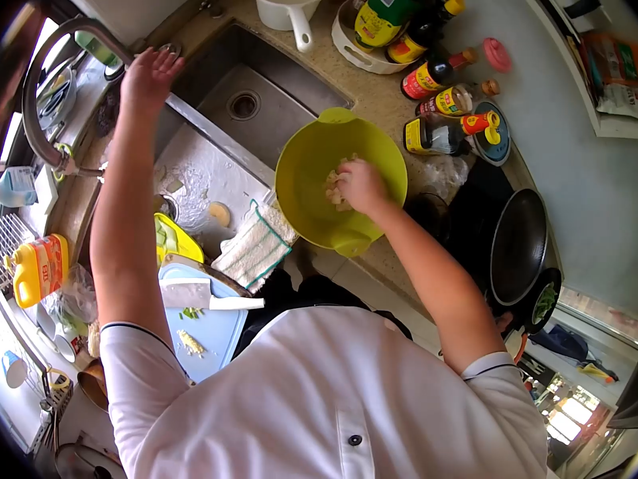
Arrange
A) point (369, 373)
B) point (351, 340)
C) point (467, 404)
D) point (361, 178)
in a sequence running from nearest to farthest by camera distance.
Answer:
point (467, 404)
point (369, 373)
point (351, 340)
point (361, 178)

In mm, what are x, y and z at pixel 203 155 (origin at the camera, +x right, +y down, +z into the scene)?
(-347, -248, 643)

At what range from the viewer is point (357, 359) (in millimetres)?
270

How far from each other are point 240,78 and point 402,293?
77.4 centimetres

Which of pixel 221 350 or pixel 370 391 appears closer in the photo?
pixel 370 391

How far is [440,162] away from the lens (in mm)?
513

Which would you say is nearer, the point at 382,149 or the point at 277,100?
the point at 382,149

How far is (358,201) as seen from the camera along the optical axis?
415 millimetres

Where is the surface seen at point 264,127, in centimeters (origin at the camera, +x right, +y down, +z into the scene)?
(-16.4, -32.9, 66.2)

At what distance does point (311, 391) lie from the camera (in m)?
0.220

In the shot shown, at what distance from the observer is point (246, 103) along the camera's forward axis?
697 mm

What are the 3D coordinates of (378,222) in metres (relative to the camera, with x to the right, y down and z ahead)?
(0.098, -0.028, 0.394)

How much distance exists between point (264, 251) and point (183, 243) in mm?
235

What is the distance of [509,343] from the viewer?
0.687m

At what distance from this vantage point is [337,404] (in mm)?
205

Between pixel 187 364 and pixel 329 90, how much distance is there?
0.769 m

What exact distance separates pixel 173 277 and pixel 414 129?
0.615 meters

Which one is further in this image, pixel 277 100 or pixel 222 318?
pixel 277 100

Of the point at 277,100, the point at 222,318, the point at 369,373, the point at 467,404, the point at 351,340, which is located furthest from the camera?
the point at 277,100

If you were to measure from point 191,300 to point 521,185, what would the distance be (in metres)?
1.004

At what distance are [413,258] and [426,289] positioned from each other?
0.052m

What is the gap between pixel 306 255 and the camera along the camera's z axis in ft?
4.230

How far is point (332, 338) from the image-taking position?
319 mm
